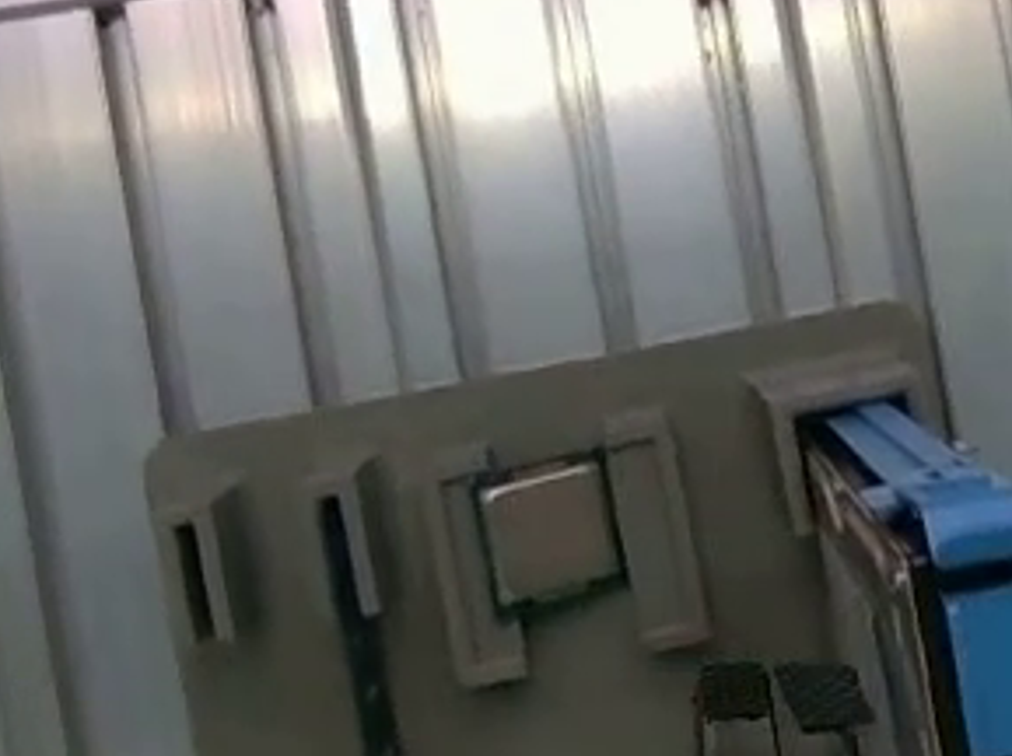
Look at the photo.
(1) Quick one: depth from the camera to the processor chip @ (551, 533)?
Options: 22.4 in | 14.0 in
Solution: 14.0 in
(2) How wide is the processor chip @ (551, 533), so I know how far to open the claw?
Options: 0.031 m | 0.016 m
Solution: 0.031 m
